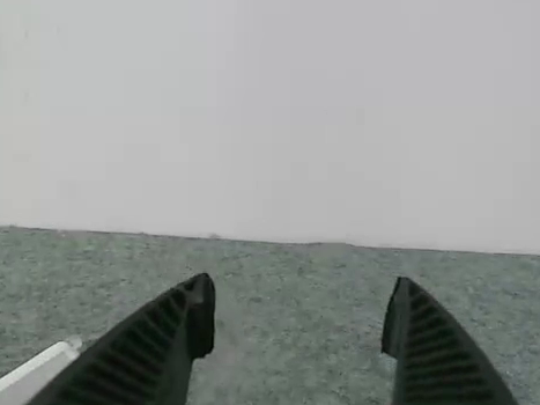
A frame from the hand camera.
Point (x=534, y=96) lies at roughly 17.2 inches from the camera.
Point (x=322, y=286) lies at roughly 17.1 inches from the camera.
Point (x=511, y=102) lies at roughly 17.3 inches from the camera.
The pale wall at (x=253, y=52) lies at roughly 16.7 inches from the camera.
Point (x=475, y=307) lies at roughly 16.6 inches from the camera.
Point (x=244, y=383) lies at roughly 13.3 inches from the camera.
